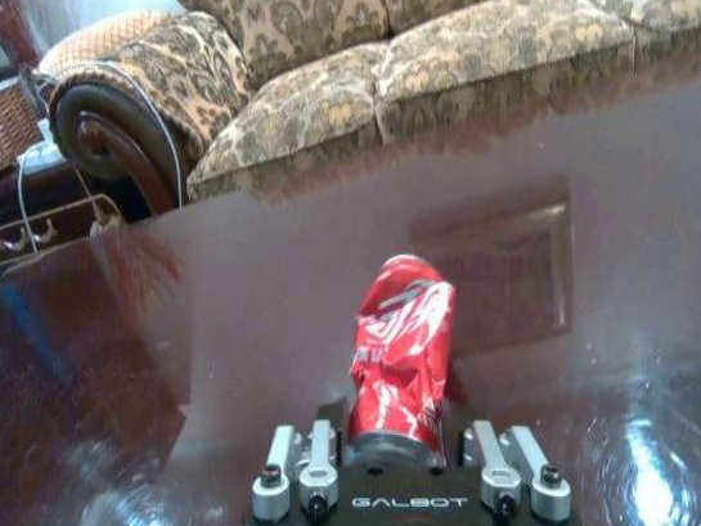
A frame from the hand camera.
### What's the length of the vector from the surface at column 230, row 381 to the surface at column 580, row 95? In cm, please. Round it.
Close to 50 centimeters.

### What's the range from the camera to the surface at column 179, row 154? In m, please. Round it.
Around 1.13 meters.

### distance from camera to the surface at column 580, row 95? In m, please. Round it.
0.53 meters or so.

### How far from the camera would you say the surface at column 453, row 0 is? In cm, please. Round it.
Estimated at 136 centimeters.

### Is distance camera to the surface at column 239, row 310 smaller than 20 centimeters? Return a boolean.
False

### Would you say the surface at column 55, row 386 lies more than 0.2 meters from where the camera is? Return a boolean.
True

